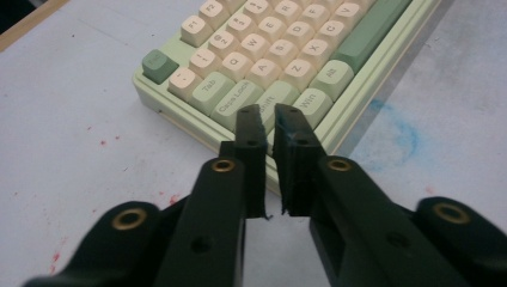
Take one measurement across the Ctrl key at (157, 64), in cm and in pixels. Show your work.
Real span ≈ 1.8 cm
Endpoints: (147, 76), (166, 56)
Apparent span = √((166 − 147)² + (76 − 56)²) = 28 px
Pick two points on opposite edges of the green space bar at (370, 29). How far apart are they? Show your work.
Real span ≈ 1.7 cm
Endpoints: (360, 22), (382, 39)
Apparent span = √((382 − 360)² + (39 − 22)²) = 28 px
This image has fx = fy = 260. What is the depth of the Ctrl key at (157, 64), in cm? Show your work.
Depth = focal length × real span ÷ apparent span = 260 × 1.8 ÷ 28 = 16.7 cm
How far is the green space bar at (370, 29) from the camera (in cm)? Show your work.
Depth = focal length × real span ÷ apparent span = 260 × 1.7 ÷ 28 = 15.8 cm
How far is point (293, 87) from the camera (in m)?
0.147
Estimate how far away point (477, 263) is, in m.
0.049
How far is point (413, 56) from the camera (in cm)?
17.5
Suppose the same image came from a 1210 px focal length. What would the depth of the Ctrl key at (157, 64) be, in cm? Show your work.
Depth = focal length × real span ÷ apparent span = 1210 × 1.8 ÷ 28 = 77.8 cm
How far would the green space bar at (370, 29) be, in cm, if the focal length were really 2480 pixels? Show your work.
Depth = focal length × real span ÷ apparent span = 2480 × 1.7 ÷ 28 = 150.6 cm
